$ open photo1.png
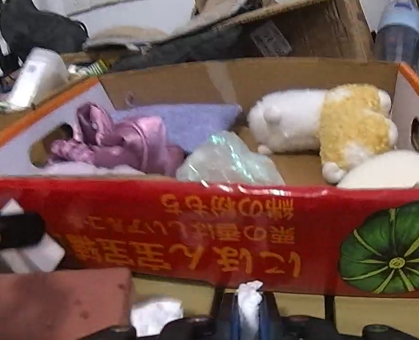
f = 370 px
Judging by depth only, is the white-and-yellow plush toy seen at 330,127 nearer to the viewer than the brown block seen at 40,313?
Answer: no
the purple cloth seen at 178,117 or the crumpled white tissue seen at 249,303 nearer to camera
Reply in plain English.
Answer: The closer one is the crumpled white tissue.
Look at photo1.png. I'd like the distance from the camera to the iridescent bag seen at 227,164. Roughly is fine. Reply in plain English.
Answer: 7 inches or so.
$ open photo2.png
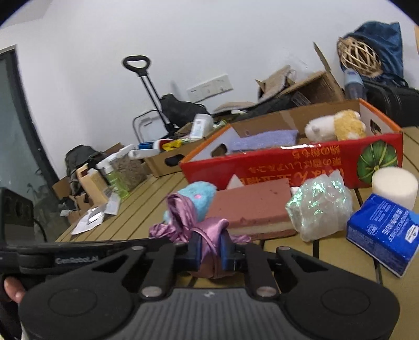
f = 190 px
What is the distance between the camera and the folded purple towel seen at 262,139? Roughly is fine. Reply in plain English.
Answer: 15 inches.
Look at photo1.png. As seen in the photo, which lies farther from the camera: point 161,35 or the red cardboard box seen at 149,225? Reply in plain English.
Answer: It would be point 161,35.
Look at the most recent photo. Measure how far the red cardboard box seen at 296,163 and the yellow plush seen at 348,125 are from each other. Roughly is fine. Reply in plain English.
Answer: Around 6 inches.
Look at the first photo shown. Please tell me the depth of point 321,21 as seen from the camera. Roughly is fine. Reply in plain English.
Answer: Somewhere near 18 inches.
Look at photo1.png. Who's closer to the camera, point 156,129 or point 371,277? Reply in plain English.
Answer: Closer: point 371,277
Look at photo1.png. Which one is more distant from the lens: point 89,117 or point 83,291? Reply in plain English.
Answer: Point 89,117, it's more distant.
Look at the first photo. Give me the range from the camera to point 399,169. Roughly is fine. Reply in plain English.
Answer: It's roughly 7 inches from the lens.
